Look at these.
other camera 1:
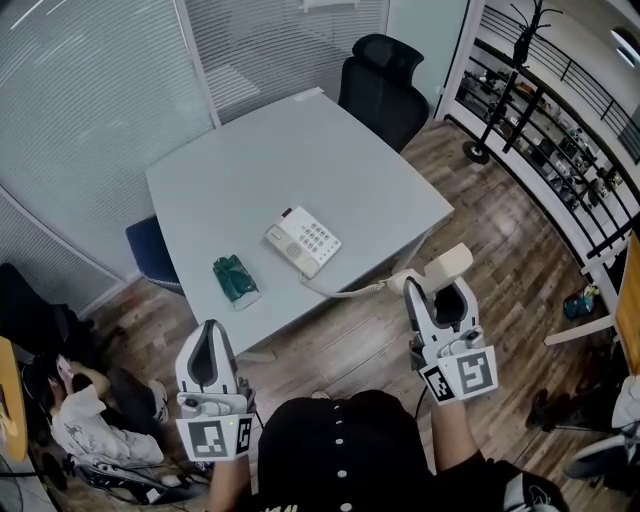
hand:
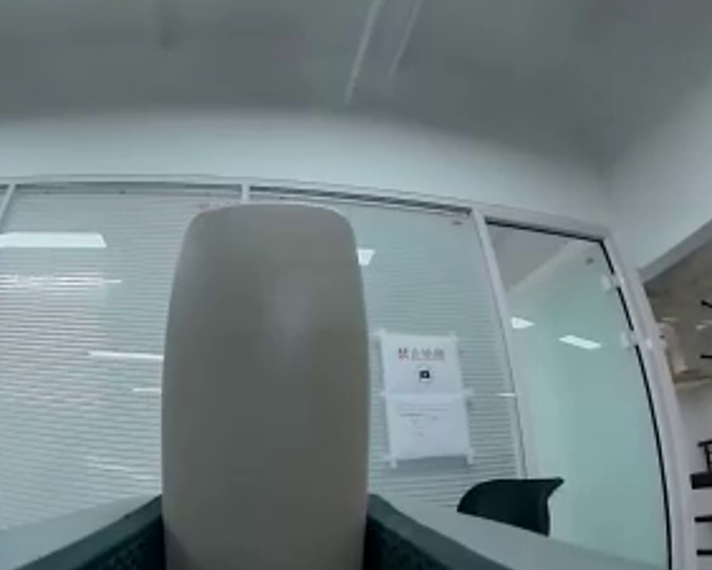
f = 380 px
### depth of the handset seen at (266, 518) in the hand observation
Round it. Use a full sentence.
The handset seen at (266, 518) in the hand observation lies at roughly 7 centimeters from the camera.

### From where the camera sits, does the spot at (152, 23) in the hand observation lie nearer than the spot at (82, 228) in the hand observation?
No

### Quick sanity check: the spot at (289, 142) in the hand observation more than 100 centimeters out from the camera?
Yes

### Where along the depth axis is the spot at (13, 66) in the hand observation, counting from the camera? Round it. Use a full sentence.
From where the picture was taken, the spot at (13, 66) in the hand observation is about 158 centimeters away.

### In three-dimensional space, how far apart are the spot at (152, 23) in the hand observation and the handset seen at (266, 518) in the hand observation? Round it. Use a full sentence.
From the spot at (152, 23) in the hand observation to the handset seen at (266, 518) in the hand observation it is 260 centimeters.

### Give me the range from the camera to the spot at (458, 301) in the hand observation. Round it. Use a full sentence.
In camera coordinates, the spot at (458, 301) in the hand observation has a depth of 159 centimeters.

